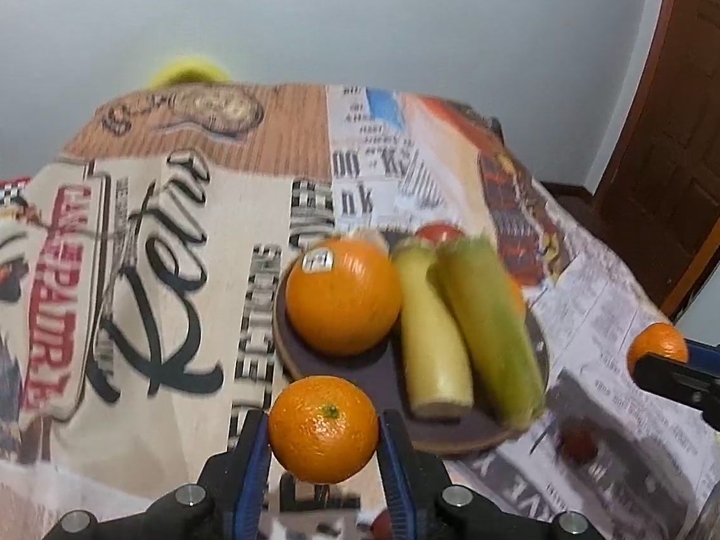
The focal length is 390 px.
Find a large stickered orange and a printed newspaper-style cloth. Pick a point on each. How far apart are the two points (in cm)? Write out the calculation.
Large stickered orange: at (344, 297), depth ≈ 20.9 cm
Printed newspaper-style cloth: at (93, 346), depth ≈ 20.8 cm
Offset in the image plane ≈ 15.3 cm
Depth offset = 20.9 - 20.8 = 0.1 cm
Total distance = √(offset in the image plane² + depth offset²) = √(15.3² + 0.1²) = 15.3 cm
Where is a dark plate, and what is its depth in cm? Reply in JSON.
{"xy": [376, 372], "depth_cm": 24.0}
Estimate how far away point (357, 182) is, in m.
0.406
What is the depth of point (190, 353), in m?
0.233
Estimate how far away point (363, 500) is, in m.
0.186
